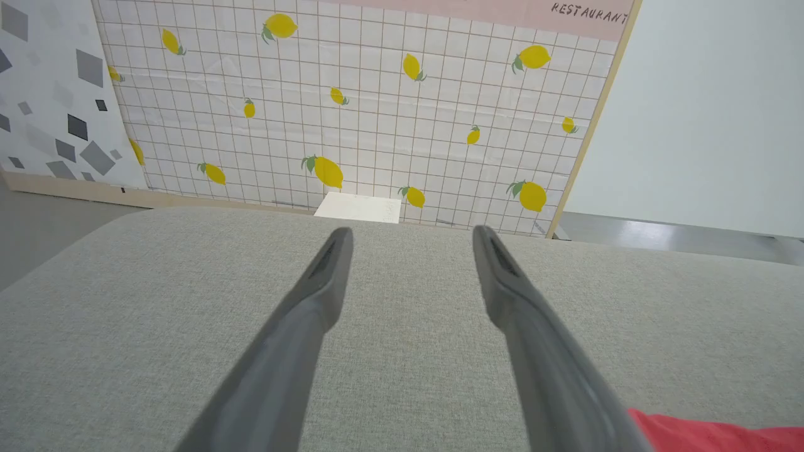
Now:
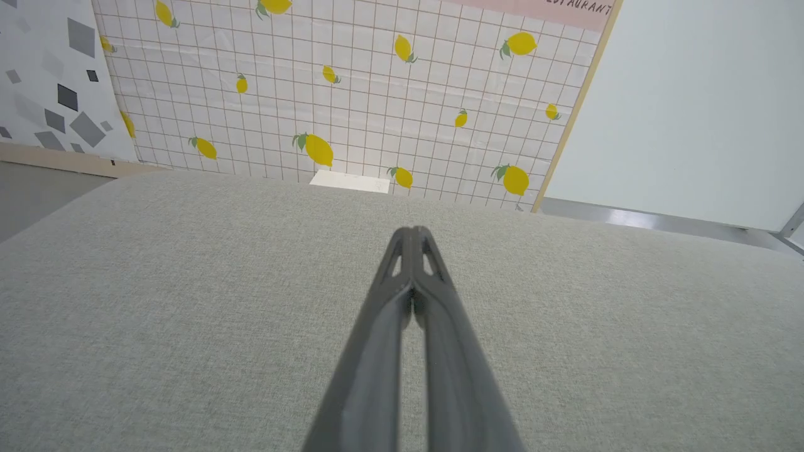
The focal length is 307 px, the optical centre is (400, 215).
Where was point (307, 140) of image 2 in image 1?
[316, 163]
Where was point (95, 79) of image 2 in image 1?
[104, 108]
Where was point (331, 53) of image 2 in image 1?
[338, 74]
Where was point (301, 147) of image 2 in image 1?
[310, 169]
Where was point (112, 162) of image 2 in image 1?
[122, 189]
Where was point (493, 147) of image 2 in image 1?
[507, 164]
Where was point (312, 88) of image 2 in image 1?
[320, 111]
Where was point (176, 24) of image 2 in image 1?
[182, 51]
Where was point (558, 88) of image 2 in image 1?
[574, 100]
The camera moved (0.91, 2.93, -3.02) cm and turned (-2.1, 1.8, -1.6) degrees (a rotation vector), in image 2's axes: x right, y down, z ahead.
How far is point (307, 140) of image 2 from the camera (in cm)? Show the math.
In image 1: (316, 163)
Lens distortion: small
With the camera's turn undone = (316, 163) rotated by (2.1, -1.8, 1.6) degrees = (307, 148)
Disparity in y = 148 − 140 = 8 px, too small to triangulate
Depth by eye ≈ 89.7 cm
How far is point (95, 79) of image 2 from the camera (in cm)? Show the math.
In image 1: (104, 108)
Lens distortion: too large to triangulate
Depth by eye ≈ 81.8 cm
